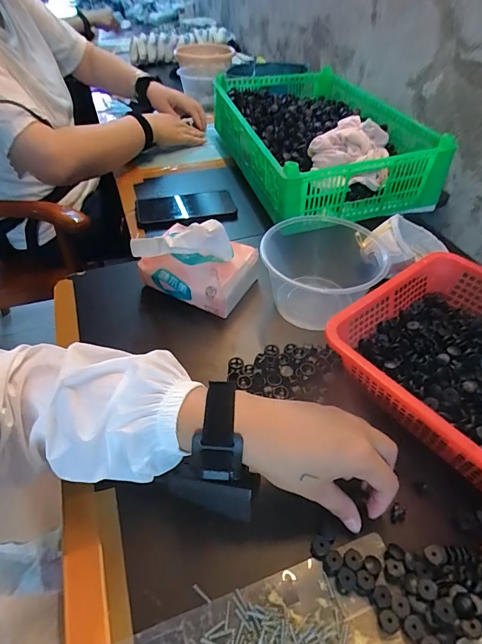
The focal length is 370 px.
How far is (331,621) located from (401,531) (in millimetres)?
93

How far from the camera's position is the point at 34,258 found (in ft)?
3.016

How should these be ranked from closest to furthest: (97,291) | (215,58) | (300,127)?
(97,291)
(300,127)
(215,58)

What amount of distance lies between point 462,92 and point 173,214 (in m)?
0.537

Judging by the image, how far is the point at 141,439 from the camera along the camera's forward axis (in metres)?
0.273

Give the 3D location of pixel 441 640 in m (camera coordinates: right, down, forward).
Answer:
(0.138, 0.219, 0.258)

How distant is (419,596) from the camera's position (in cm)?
26.9

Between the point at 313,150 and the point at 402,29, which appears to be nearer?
the point at 313,150

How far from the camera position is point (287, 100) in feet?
2.560

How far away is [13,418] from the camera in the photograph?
0.281 m

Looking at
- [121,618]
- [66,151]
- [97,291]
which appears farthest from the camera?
[66,151]

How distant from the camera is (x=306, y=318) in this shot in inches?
18.96

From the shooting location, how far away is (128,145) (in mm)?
696

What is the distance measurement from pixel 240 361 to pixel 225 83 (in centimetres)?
66.7

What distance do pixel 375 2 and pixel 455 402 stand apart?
2.801 feet

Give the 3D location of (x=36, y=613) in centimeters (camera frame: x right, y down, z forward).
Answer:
(-17.5, 24.8, 31.9)

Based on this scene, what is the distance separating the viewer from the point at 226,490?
0.288m

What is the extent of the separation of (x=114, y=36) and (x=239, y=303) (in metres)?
1.266

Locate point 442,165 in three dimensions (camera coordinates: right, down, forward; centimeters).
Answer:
(31.9, -24.7, 59.1)

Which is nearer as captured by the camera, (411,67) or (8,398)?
(8,398)

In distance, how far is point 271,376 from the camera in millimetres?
407

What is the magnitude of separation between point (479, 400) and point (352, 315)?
137 millimetres

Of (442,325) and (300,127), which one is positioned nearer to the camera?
(442,325)
